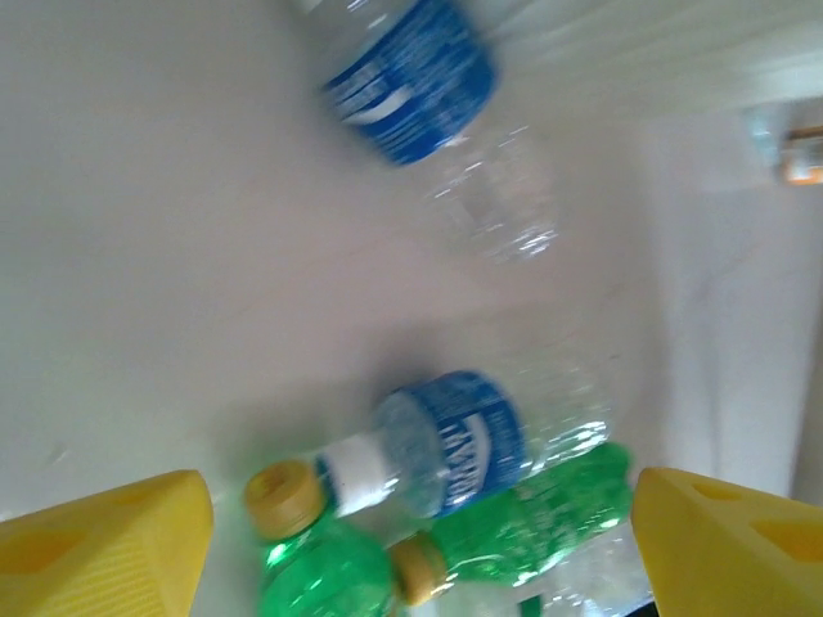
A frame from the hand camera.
If I'm the end effector, what's the offset to the Pocari bottle located at 406,76 from my fingertips?
Left 0.005 metres; up 0.068 metres; forward 0.138 metres.
By how much should the gripper move forward to bring its tips level with the green-labelled bottle located at 504,540?
About 0.109 metres.
how much further does the gripper need to advance to be level with the white cap located at 355,462
About 0.091 metres.
The green-labelled bottle located at 504,540 right of the gripper? (yes/no)
Yes.
Say whether the arm needs to shift left or right to align with the white cap located at 355,462.
Left.
